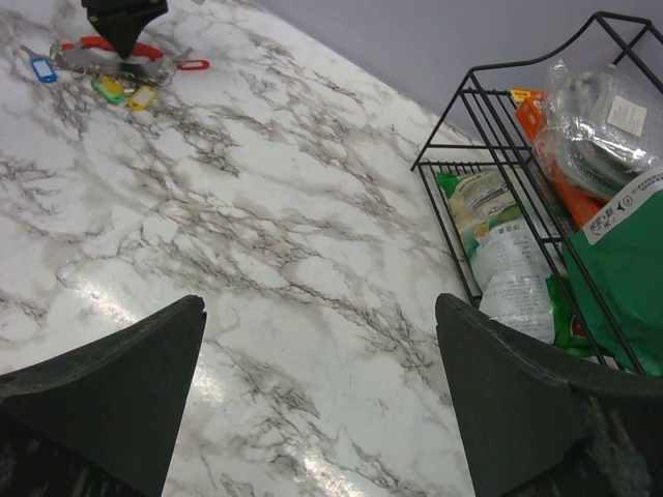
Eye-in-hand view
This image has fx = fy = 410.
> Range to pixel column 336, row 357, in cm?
Looks like 42.9 cm.
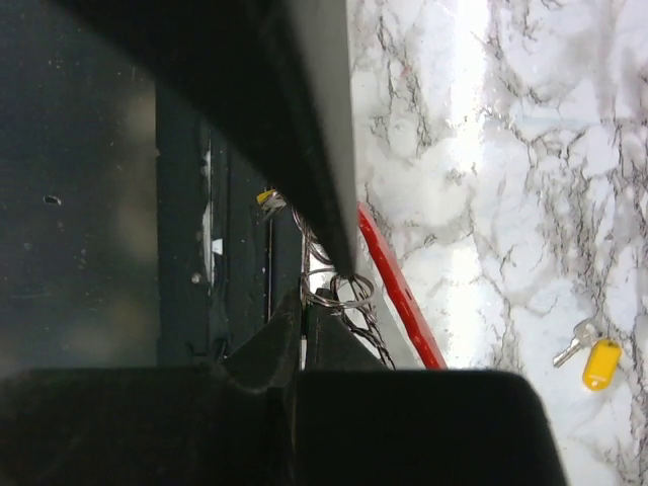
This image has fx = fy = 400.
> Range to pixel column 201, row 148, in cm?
Looks like 40.7 cm.
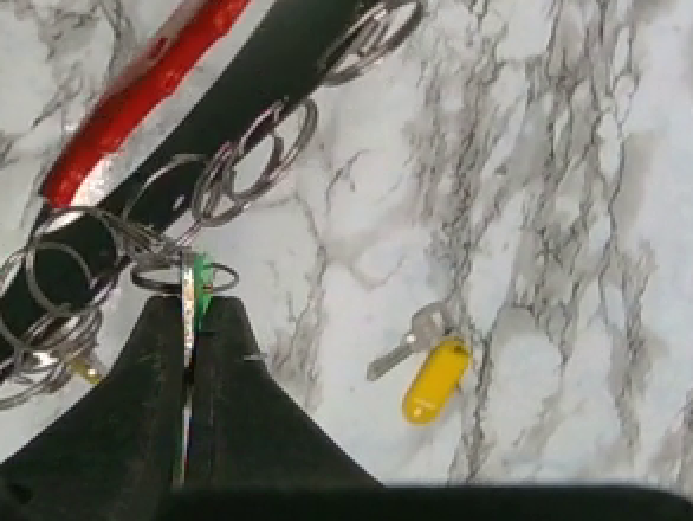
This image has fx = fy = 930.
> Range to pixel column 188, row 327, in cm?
Looks like 12.7 cm.
